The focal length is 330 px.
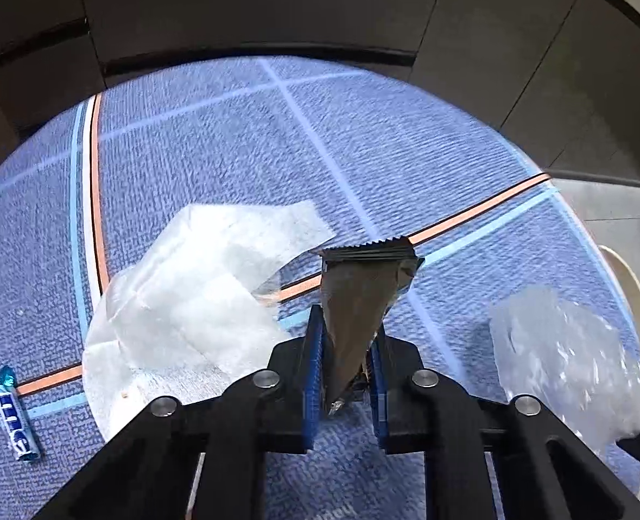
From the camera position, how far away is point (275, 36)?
0.523 m

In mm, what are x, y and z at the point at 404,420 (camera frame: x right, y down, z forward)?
(18, 37, 67)

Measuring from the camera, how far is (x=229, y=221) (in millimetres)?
152

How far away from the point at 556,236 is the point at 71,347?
0.999 feet

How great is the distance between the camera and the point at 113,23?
0.416 metres

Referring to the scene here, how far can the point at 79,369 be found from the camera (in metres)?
0.128

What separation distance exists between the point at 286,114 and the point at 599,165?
1.418 meters

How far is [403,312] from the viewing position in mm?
160

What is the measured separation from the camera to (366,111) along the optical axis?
22.3 cm

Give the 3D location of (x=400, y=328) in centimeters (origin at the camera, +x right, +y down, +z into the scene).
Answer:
(3.9, 3.4, 15.7)

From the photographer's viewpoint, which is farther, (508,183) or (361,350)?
(508,183)

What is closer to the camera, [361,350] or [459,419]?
[459,419]

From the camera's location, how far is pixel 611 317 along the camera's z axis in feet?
0.542

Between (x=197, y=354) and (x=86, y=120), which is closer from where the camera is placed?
(x=197, y=354)

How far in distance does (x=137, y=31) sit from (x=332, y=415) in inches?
26.91

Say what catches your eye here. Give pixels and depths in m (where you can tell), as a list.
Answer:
- dark foil snack wrapper [362,301]: 0.103 m
- crumpled white paper napkin [196,301]: 0.133 m
- small blue-and-white candy wrapper [16,420]
- blue woven cloth [223,154]: 0.193 m

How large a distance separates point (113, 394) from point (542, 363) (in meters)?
0.172

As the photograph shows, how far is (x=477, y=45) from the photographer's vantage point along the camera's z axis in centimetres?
54.9
